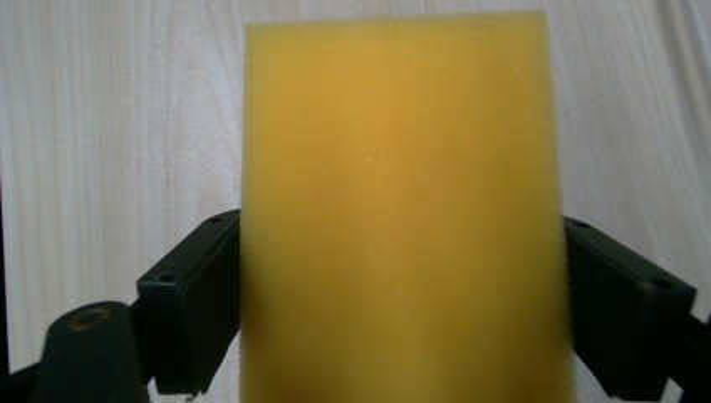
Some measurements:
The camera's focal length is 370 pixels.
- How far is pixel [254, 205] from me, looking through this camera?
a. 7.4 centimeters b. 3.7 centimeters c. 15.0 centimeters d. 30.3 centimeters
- a. 7.4 centimeters
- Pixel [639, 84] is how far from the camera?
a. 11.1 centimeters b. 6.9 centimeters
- a. 11.1 centimeters
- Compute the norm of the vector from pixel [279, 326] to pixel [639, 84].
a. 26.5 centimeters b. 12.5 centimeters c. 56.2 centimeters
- b. 12.5 centimeters
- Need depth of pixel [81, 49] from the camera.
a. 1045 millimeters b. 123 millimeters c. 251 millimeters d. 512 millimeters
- b. 123 millimeters
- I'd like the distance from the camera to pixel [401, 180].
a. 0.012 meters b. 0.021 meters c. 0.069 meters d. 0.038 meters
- c. 0.069 meters
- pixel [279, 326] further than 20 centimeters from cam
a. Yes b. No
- b. No
